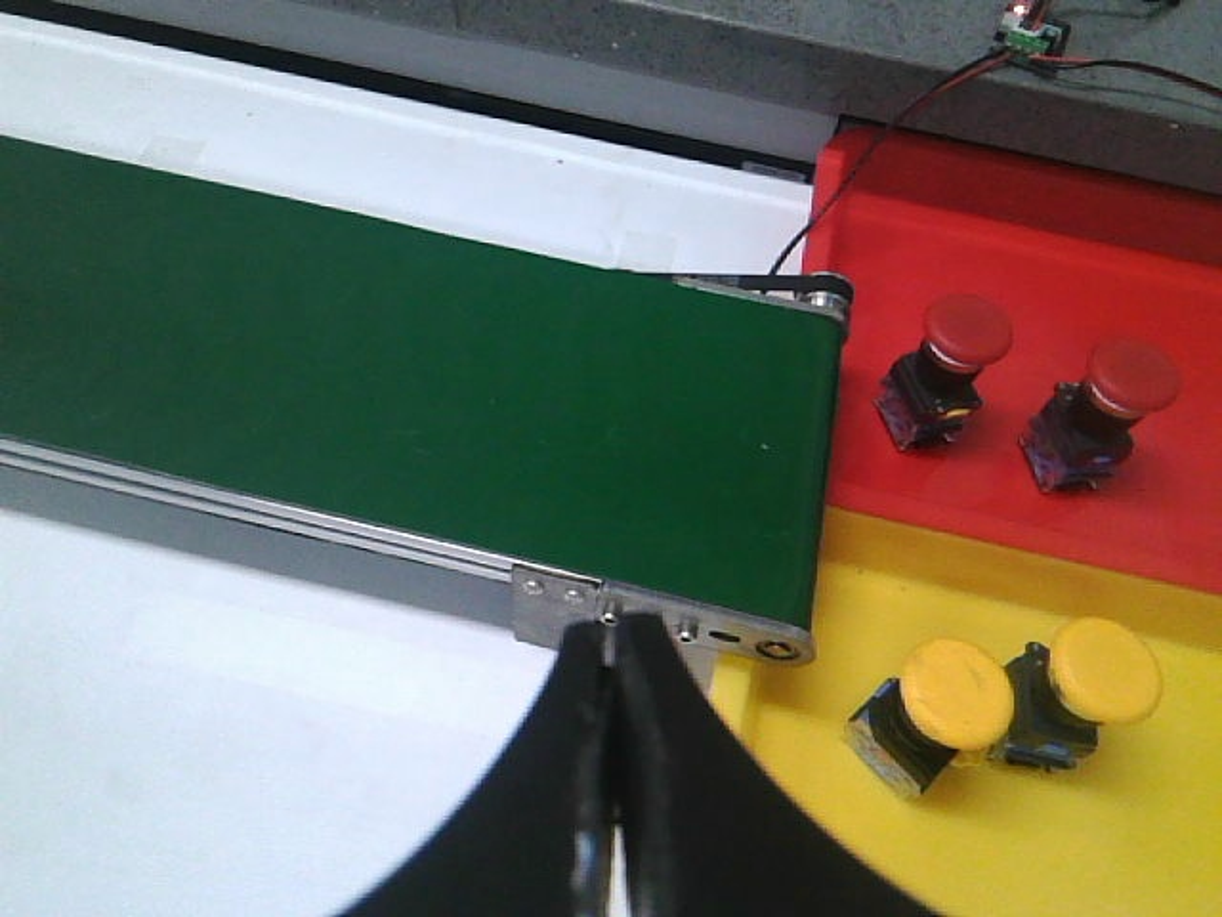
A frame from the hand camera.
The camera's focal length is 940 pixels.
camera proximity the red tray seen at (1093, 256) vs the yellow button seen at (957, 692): yellow button
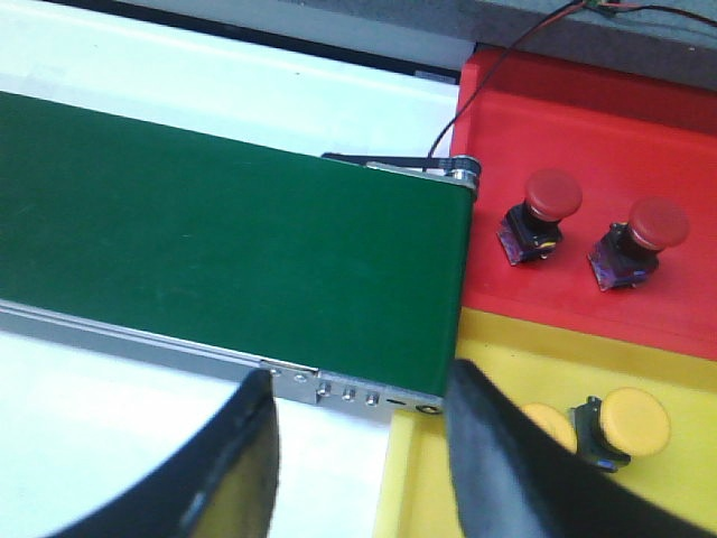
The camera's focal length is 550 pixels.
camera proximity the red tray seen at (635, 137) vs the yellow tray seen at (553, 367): yellow tray
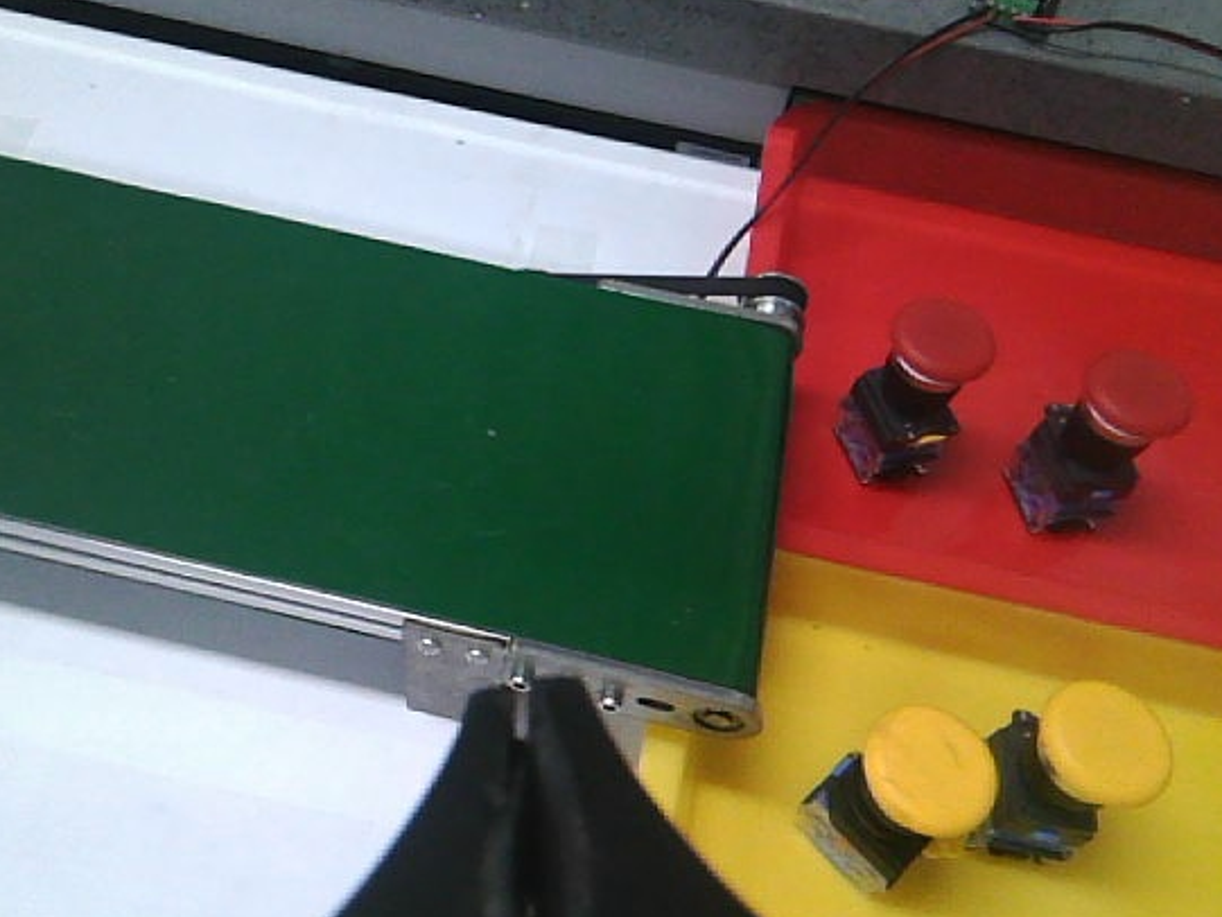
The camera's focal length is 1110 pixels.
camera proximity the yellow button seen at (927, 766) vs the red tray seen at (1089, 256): yellow button
